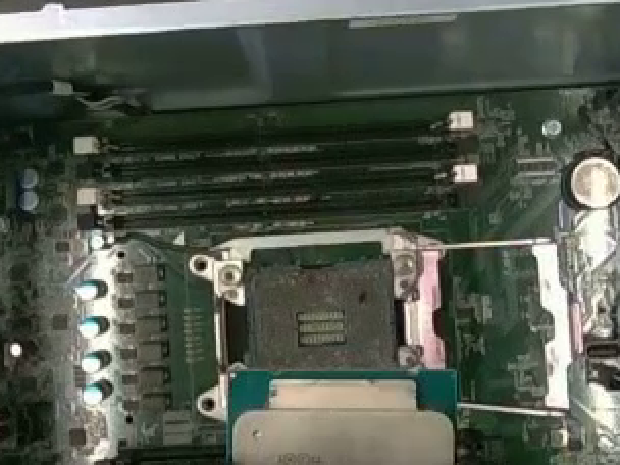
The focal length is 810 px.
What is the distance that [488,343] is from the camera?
329mm

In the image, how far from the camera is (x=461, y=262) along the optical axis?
1.080 ft

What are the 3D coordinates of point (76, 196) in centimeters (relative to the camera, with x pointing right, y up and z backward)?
(-9.5, 1.5, -32.9)

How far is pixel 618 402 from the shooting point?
329 millimetres

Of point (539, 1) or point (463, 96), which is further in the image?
point (463, 96)

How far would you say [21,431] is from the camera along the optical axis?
0.318 metres

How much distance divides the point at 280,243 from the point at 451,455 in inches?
6.96

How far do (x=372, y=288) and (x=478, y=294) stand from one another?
4.3cm

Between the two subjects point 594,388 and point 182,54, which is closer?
point 182,54

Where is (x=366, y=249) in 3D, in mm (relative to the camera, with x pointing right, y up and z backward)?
(22, -7, -327)

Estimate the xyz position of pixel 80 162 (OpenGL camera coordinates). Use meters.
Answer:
(-0.092, 0.028, -0.324)

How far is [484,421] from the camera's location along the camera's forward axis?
328mm

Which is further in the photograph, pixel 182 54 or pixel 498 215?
pixel 498 215

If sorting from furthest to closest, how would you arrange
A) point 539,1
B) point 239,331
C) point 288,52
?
point 239,331
point 288,52
point 539,1

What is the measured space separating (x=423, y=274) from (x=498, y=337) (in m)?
0.040

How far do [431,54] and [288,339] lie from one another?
0.127 meters

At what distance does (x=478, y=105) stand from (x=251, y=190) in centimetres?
9.9

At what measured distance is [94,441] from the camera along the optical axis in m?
0.328

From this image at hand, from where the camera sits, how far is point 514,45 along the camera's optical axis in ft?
0.860

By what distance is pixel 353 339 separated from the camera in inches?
12.82

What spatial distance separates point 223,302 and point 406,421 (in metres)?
0.173

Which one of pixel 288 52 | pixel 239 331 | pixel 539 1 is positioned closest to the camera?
pixel 539 1

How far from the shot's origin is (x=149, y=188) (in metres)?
0.327
